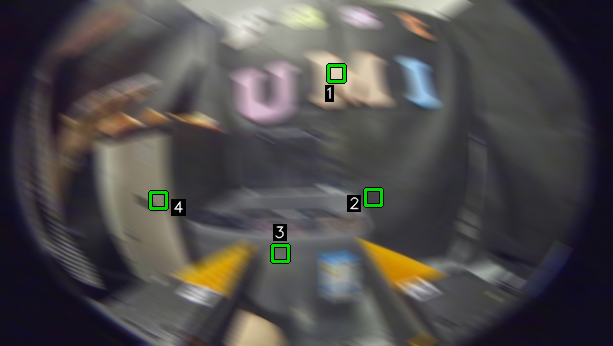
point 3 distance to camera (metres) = 0.304
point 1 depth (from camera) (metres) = 0.701
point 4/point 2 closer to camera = point 4
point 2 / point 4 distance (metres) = 0.735
